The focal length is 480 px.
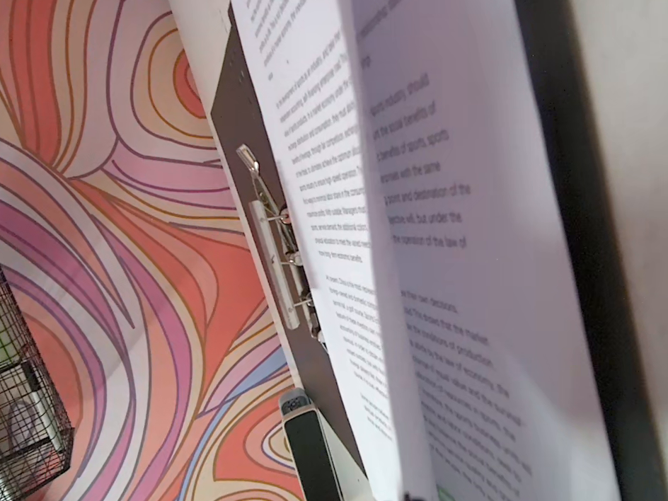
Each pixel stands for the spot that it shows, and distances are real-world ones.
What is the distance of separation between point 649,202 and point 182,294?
2.243 feet

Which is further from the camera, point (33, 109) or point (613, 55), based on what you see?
point (33, 109)

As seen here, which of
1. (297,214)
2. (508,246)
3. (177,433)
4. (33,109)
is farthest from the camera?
(177,433)

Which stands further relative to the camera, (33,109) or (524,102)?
(33,109)

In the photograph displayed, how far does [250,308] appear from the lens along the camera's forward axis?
2.373ft

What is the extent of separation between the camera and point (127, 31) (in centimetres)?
65.9

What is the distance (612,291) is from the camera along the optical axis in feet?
0.251

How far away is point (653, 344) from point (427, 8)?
7.7cm

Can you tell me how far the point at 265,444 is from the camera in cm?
74.2

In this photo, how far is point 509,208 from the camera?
9.5cm

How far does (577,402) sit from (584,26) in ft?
0.218

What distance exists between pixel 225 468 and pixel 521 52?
755 millimetres

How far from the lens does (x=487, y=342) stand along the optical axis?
12.0 centimetres

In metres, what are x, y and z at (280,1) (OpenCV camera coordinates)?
(-0.019, -0.087, 0.184)

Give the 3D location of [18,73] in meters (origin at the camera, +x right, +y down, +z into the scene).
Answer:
(-0.372, -0.199, 0.632)

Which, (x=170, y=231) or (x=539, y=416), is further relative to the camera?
(x=170, y=231)

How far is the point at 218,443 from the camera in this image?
724mm

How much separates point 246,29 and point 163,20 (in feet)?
1.608

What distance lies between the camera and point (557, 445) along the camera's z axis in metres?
0.102

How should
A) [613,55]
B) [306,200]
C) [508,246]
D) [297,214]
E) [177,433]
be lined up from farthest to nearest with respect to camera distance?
[177,433] → [297,214] → [306,200] → [508,246] → [613,55]

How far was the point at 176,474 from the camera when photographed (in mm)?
712

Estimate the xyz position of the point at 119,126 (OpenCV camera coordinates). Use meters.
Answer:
(-0.272, -0.151, 0.664)

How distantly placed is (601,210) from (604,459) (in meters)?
0.048
